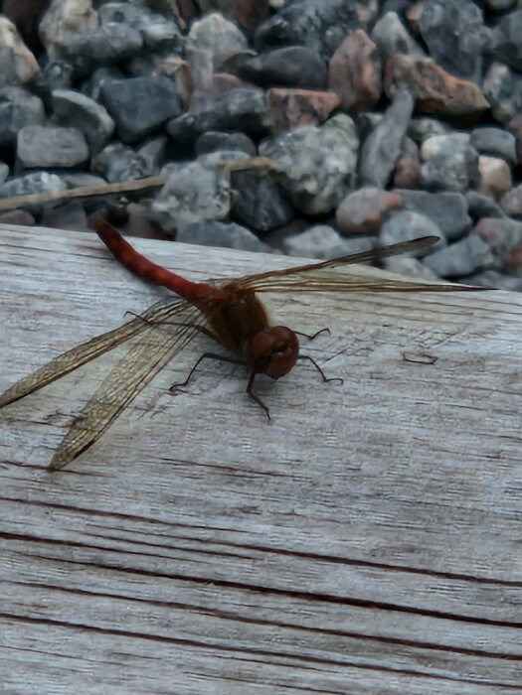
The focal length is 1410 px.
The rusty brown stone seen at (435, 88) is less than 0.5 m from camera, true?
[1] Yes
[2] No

1

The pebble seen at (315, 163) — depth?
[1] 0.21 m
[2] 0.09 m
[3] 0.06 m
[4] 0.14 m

1

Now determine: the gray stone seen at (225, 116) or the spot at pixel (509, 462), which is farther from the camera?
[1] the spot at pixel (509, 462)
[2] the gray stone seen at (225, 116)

2

